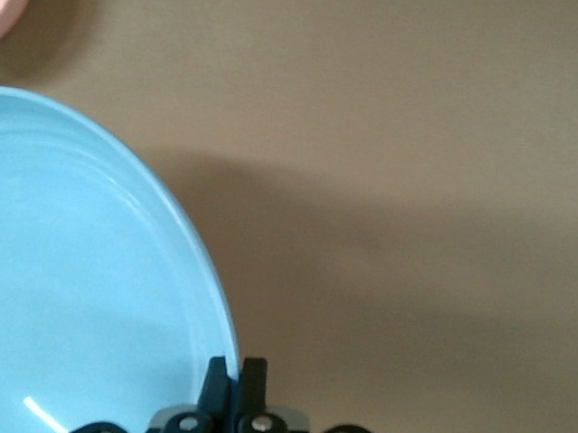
Which would the camera see as farther away: the point at (233, 132) or the point at (3, 276)?
Answer:
point at (233, 132)
checking depth order, the point at (139, 195) or the point at (25, 64) nearer the camera?
Answer:
point at (139, 195)
Tell me the distance from the camera to the point at (103, 101). (Unit: inches) Roughly is fine. Digits only.
Answer:
12
depth from camera for the point at (437, 144)
(Unit: inches) Roughly is fine. Digits only.
Answer:
13
Find the distance between the point at (437, 144) and the point at (103, 101). (Unit: inches) Roughly is fine. Digits only.
Answer:
9
If I drew a straight line from the point at (139, 195) to the point at (539, 374), how long would it be, in inches? Roughly is fine. Digits only.
Answer:
13
Checking: how far is the point at (539, 374) from my camera right now, in inches? Roughly is fine. Digits only.
Answer:
14
